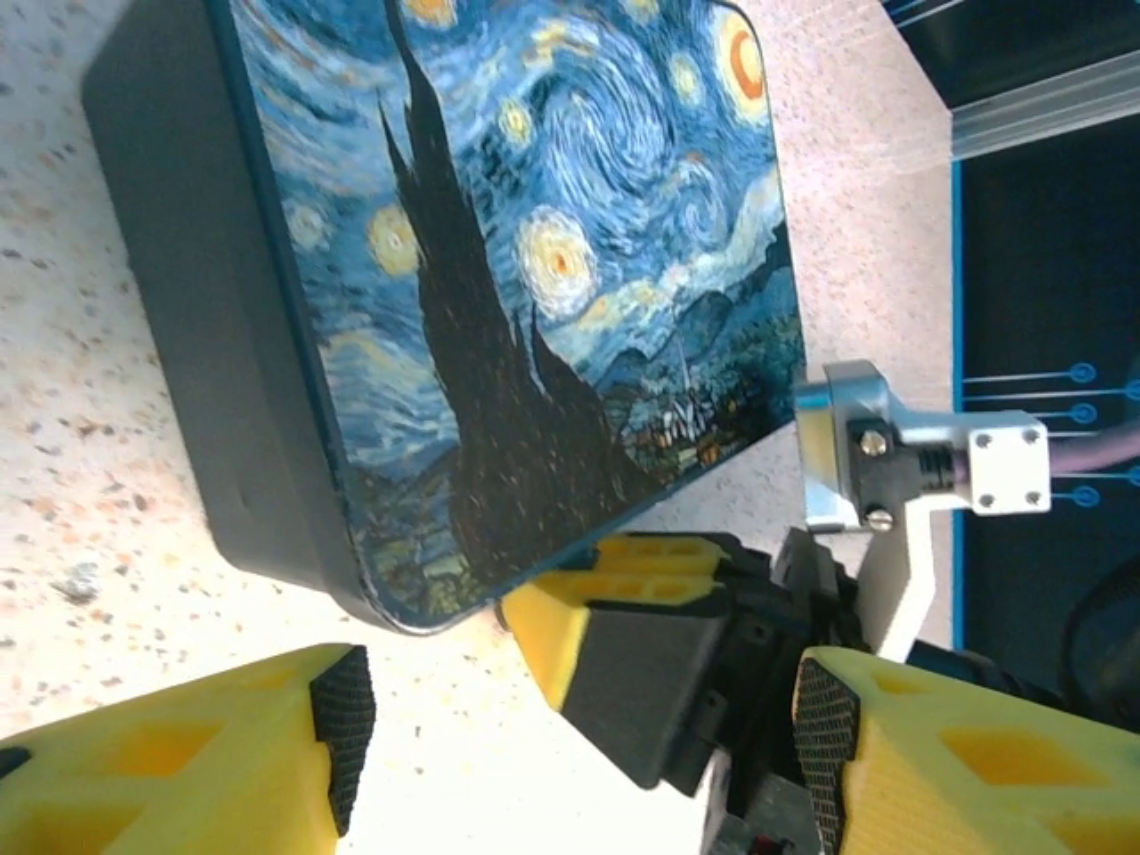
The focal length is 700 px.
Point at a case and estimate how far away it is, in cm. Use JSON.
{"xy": [460, 257], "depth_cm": 12.7}
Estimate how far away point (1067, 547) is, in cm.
60.7
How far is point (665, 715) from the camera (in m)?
0.18
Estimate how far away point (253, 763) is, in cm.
6.3
